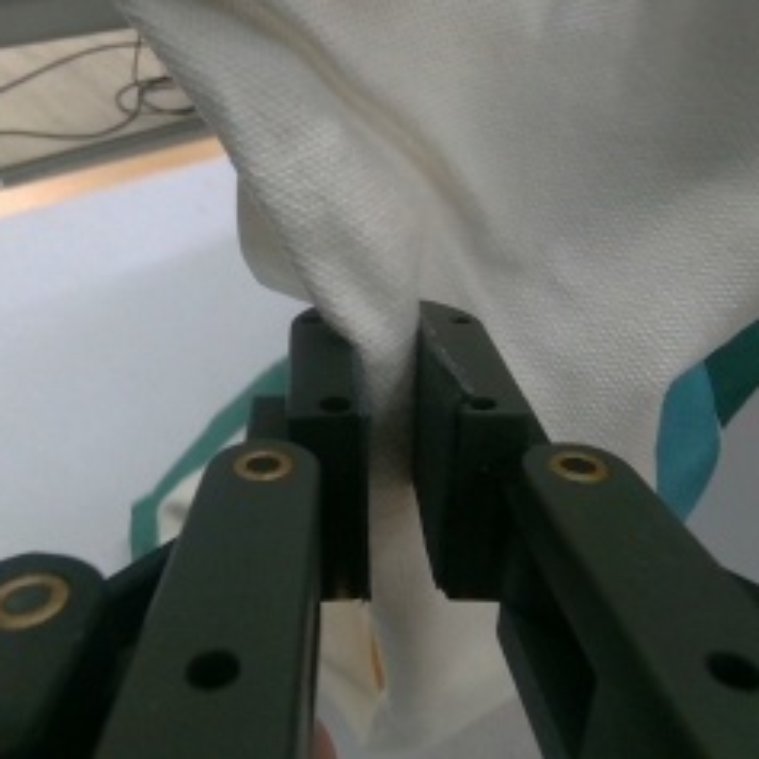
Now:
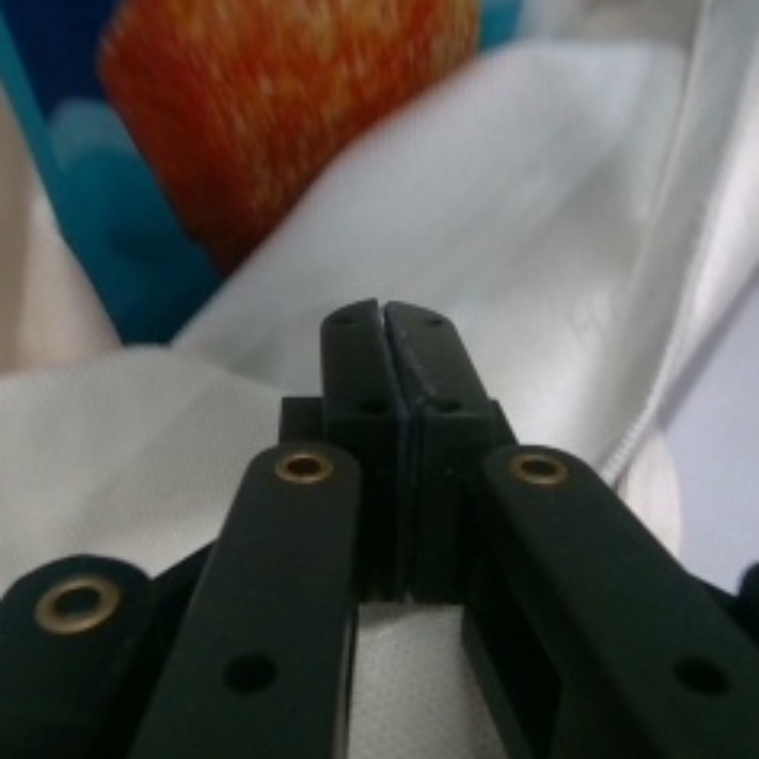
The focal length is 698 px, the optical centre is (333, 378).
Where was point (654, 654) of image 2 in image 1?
on the gripper
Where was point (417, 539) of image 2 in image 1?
moved
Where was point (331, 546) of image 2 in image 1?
on the gripper
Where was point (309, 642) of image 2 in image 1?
on the gripper
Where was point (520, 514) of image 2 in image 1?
on the gripper
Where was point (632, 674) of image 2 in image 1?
on the gripper
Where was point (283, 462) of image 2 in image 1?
on the gripper
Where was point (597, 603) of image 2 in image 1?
on the gripper
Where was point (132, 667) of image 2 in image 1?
on the gripper
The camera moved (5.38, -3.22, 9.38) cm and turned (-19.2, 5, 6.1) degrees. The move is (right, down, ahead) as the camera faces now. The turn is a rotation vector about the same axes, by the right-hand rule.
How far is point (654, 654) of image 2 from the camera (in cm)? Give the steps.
In image 1: it moves with the camera, so can't triangulate
Depth by eye ~ 5.2 cm
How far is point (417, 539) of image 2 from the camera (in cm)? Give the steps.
In image 1: it moved, so can't triangulate
Depth by eye ~ 8.6 cm
